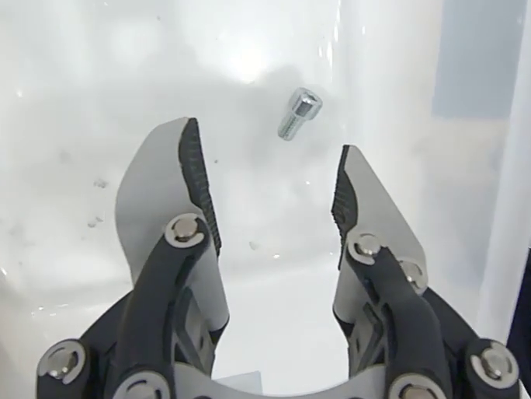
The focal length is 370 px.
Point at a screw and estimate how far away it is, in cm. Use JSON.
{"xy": [303, 106], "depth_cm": 15.3}
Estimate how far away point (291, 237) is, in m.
0.18
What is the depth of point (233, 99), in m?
0.15
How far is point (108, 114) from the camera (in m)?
0.15
